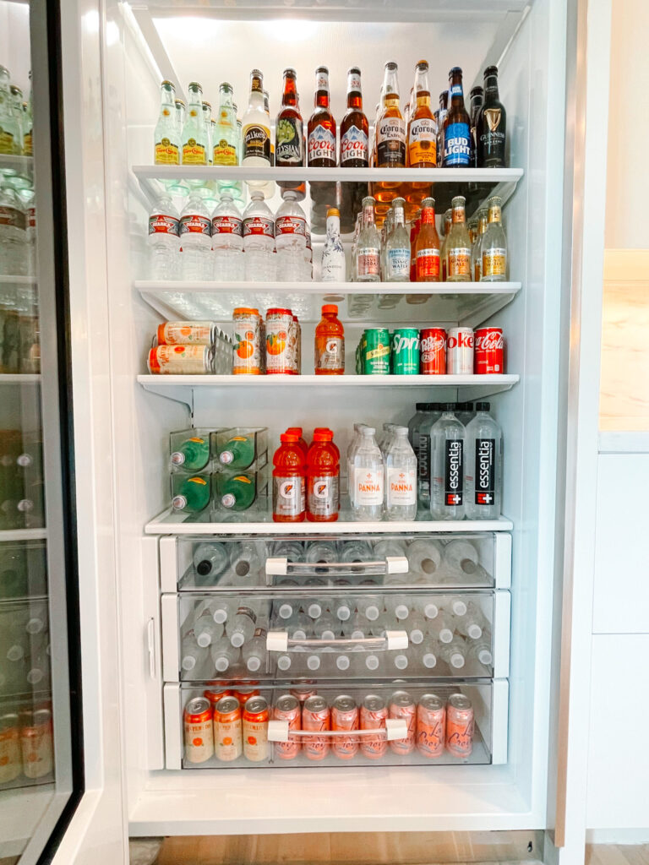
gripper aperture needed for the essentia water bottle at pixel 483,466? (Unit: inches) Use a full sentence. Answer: The real-world width of the essentia water bottle at pixel 483,466 is close to 3.2 in.
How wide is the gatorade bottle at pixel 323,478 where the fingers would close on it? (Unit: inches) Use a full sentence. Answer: The true width of the gatorade bottle at pixel 323,478 is 2.7 in.
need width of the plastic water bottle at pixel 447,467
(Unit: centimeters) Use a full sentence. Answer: To fit around the plastic water bottle at pixel 447,467, the fingers should spread 6.9 cm.
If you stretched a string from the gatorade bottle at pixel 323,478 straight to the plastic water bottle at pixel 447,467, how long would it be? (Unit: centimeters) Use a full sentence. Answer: The real-world distance between the gatorade bottle at pixel 323,478 and the plastic water bottle at pixel 447,467 is approximately 27.6 cm.
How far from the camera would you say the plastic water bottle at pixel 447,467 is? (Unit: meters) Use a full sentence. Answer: The plastic water bottle at pixel 447,467 lies at roughly 1.156 m from the camera.
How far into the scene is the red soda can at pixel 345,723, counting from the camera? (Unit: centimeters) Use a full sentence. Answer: The camera sees the red soda can at pixel 345,723 at a depth of 113.6 cm.
